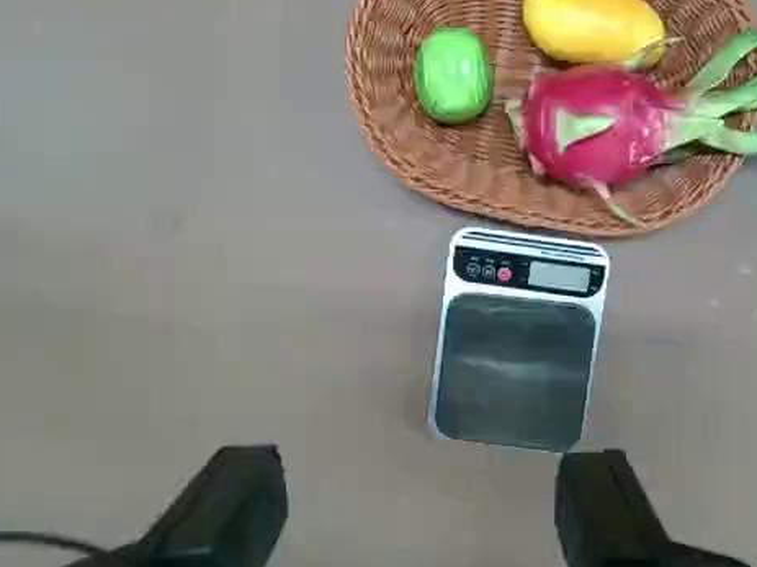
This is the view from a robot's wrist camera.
### Grasp planning: width of the white electronic scale?
143 mm

### Guess how far the white electronic scale is from the lens.
585 mm

